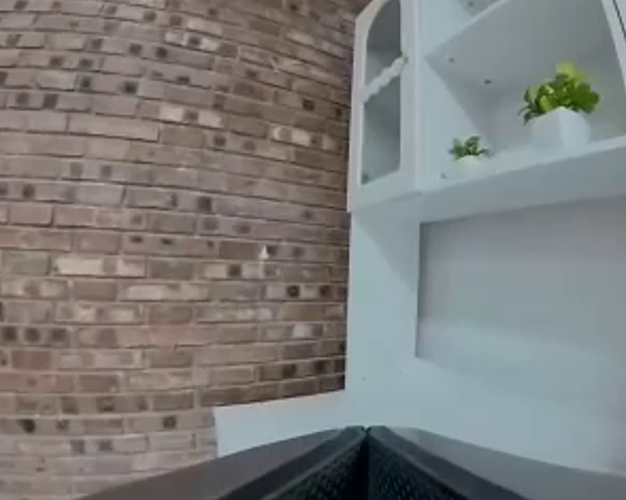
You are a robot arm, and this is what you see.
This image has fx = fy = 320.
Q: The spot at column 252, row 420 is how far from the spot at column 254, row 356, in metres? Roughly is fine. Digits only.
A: 0.23
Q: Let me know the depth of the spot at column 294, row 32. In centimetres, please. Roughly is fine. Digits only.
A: 94
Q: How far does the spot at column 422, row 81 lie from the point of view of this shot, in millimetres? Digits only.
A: 614
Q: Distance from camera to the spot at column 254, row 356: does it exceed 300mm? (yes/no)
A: yes
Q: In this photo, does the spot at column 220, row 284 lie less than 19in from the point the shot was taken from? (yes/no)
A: no
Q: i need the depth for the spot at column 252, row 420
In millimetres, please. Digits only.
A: 658
